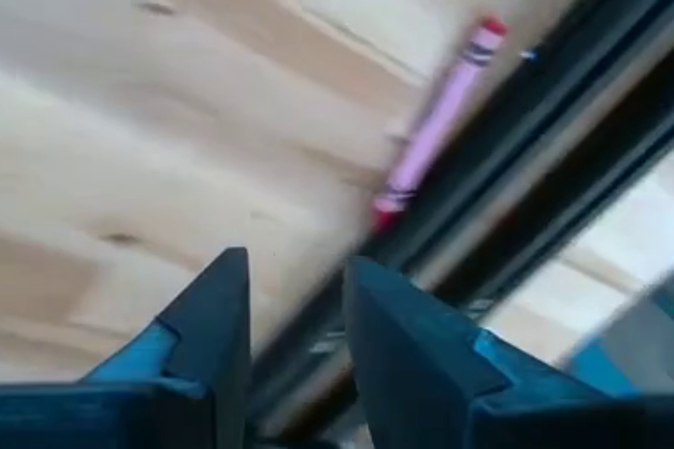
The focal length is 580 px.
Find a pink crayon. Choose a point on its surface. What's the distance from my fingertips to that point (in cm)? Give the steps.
Where the fingertips would meet: at (313, 276), depth ~ 10.9 cm
Pink crayon: at (426, 144), depth ~ 21.7 cm
Forward = object depth - fingertip depth = 21.7 - 10.9 = 10.8 cm
Right of the fingertips ~ 5.2 cm
Down from the fingertips ~ -3.1 cm
Distance = sqrt(forward**2 + right**2 + down**2) = sqrt(10.8**2 + 5.2**2 + (-3.1)**2) = 12.4 cm
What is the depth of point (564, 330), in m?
0.324
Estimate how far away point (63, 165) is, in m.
0.195
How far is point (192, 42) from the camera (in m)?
0.180
